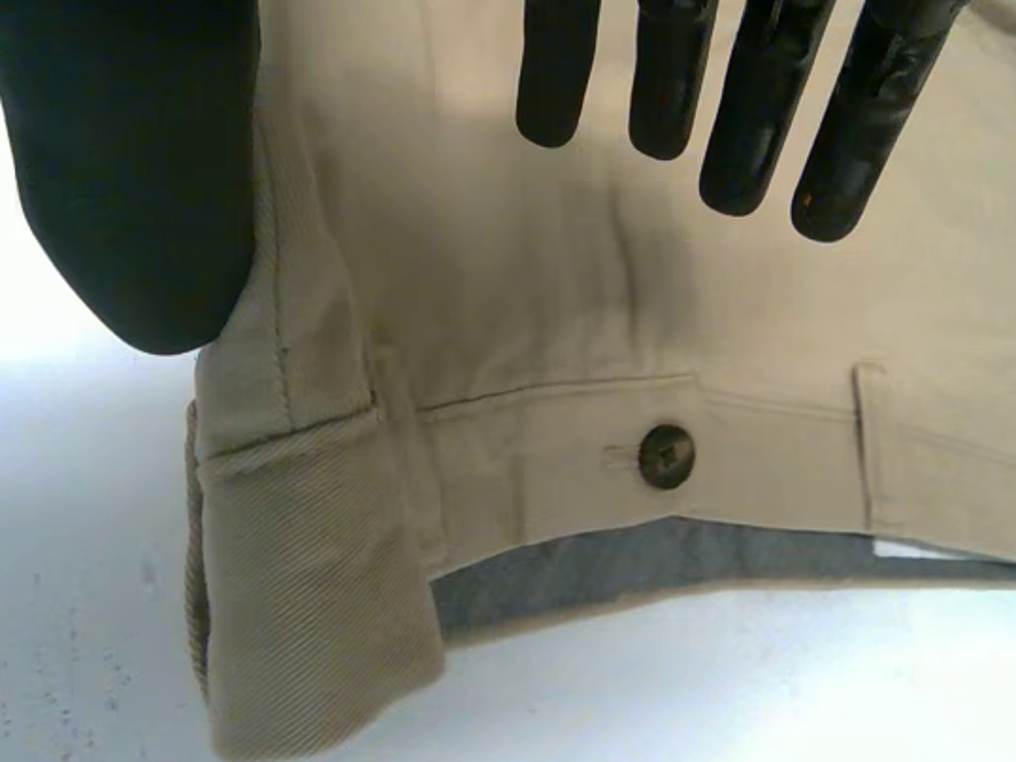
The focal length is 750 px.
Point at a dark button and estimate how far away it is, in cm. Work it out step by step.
Location: (668, 447)
Edge pixels: (667, 425), (667, 489)
Size in pixels = 489 − 425 = 64 px
Physical size ≈ 1.7 cm
Depth = focal length × physical size ÷ size in pixels = 750 × 1.7 ÷ 64 = 19.9 cm
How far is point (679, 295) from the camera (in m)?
0.225
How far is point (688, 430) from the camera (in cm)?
20.9
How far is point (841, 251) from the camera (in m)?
0.267
